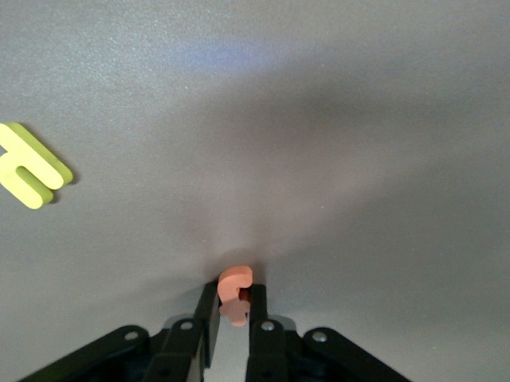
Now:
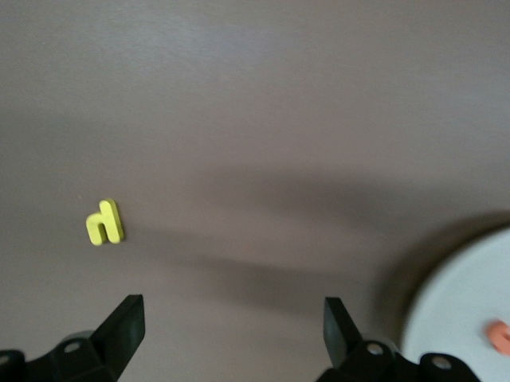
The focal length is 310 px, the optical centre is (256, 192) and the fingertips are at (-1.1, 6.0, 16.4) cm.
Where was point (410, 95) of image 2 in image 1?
out of view
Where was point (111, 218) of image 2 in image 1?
[31, 154]
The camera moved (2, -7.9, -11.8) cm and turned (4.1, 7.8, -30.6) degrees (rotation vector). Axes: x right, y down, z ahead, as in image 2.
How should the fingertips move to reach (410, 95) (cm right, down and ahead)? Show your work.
Same point in image 1: out of view, so can't triangulate
Estimated depth: about 21.0 cm
Right of the camera: about 10.6 cm
Down from the camera: about -6.7 cm
Offset = (right, down, depth) - fingertips = (10.6, -6.7, 21.0) - (-1.1, 6.0, 16.4) = (11.7, -12.7, 4.6) cm
Between the fingers? no
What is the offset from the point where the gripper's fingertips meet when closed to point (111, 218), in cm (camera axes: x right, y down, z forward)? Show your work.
Same point in image 1: (31, 154)
Lens distortion: small
With the camera's turn undone = (31, 154) rotated by (-4.1, -7.8, 30.6) degrees = (19, 42)
Disparity in y = 42 - 218 = -176 px
Pixels from centre = 42 - 192 = -150 px
Depth = (focal length * move down - pixels from centre * move ahead) / disparity = (310 * (-7.9) - (-150) * (-11.8)) / (-176) = (-2449 - 1770) / (-176) = -4219 / (-176) = 24.0 cm
Right of the camera: about -11.4 cm
Down from the camera: about 2.1 cm
Offset = (right, down, depth) - fingertips = (-11.4, 2.1, 24.0) - (-1.1, 6.0, 16.4) = (-10.3, -3.9, 7.6) cm
Between the fingers? no
